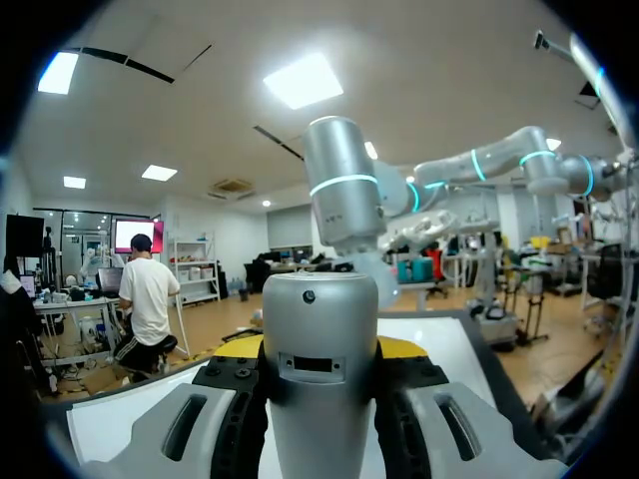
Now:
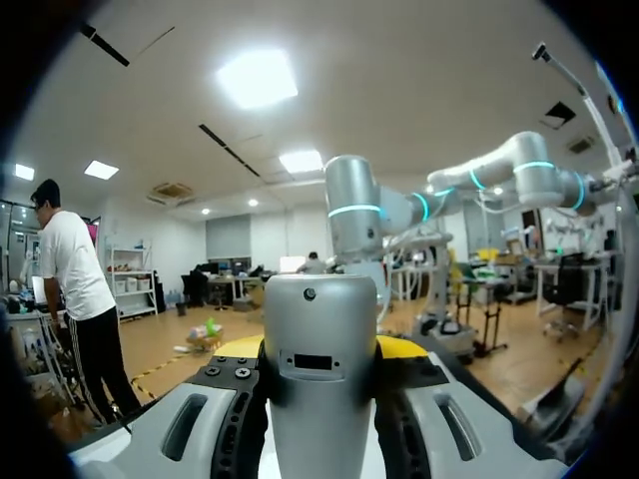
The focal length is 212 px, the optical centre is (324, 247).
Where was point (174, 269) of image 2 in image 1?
[237, 258]
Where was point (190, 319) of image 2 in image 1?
[252, 304]
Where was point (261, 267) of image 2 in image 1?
[322, 255]
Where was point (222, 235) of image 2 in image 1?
[283, 225]
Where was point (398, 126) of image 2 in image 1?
[443, 114]
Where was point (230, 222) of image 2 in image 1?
[290, 212]
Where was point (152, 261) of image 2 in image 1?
[215, 252]
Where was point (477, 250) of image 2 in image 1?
[530, 238]
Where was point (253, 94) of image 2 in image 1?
[300, 96]
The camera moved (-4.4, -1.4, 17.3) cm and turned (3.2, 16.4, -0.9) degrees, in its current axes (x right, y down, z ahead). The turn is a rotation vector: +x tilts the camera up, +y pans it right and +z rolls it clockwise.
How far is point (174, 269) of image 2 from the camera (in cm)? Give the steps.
In image 1: (237, 258)
Lens distortion: too large to triangulate
Depth ≈ 437.2 cm
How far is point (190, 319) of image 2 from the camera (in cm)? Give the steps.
In image 1: (252, 304)
Lens distortion: too large to triangulate
Depth ≈ 338.2 cm
